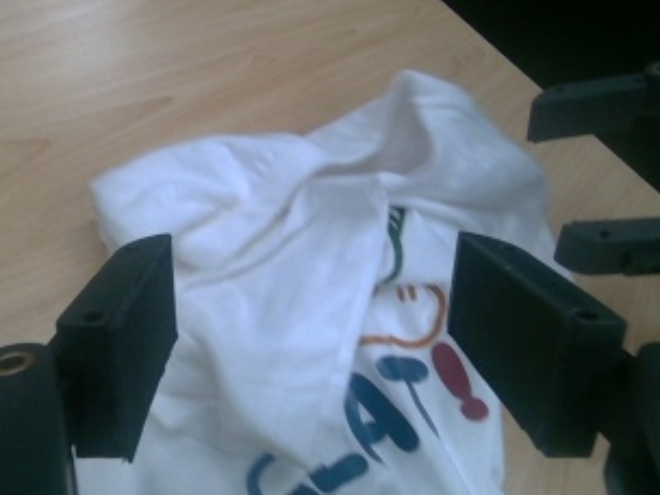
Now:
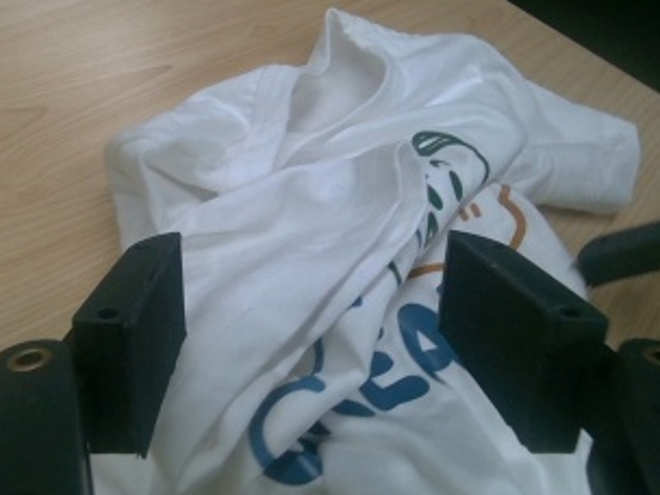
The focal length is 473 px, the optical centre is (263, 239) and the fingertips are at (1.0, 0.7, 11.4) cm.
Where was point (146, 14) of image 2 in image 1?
[148, 34]
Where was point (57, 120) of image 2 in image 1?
[60, 155]
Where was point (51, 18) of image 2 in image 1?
[51, 34]
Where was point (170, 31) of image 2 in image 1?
[172, 56]
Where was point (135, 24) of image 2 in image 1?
[138, 46]
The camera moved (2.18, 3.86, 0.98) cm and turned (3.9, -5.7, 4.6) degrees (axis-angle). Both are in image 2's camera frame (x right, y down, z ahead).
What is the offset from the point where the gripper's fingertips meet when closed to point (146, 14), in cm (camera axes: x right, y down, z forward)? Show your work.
Match in image 1: (148, 34)
Lens distortion: small
Corrected for the turn = (148, 34) rotated by (-3.9, 5.7, -4.6) degrees = (185, 82)
Parallax in y = 82 - 14 = 68 px
Pixels from centre = 82 - 239 = -157 px
Depth = (focal length * move down - pixels from centre * move ahead) / parallax = (473 * 3.86 - (-157) * 0.98) / 68 = (1825.78 - (-153.86)) / 68 = 1979.64 / 68 = 29.1 cm
Right of the camera: about -7.3 cm
Down from the camera: about -14.0 cm
From the fingertips = (right, down, depth) - fingertips = (-7.3, -14.0, 29.1) - (1.0, 0.7, 11.4) = (-8.3, -14.7, 17.7) cm
Would closing now pinch that exact spot? no
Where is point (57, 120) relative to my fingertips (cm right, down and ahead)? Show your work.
Match in image 1: (60, 155)
Lens distortion: small
Corrected for the turn = (60, 155) rotated by (-3.9, 5.7, -4.6) degrees = (111, 204)
Parallax in y = 204 - 120 = 84 px
Pixels from centre = 204 - 239 = -35 px
Depth = (focal length * move down - pixels from centre * move ahead) / parallax = (473 * 3.86 - (-35) * 0.98) / 84 = (1825.78 - (-34.3)) / 84 = 1860.08 / 84 = 22.1 cm
Right of the camera = (x - centre x) * depth / focal length = (57 - 263) * 22.1 / 473 = -9.6 cm
Down from the camera = (y - centre y) * depth / focal length = (120 - 239) * 22.1 / 473 = -5.6 cm
From the fingertips = (right, down, depth) - fingertips = (-9.6, -5.6, 22.1) - (1.0, 0.7, 11.4) = (-10.6, -6.3, 10.7) cm
Would closing now pinch that exact spot? no
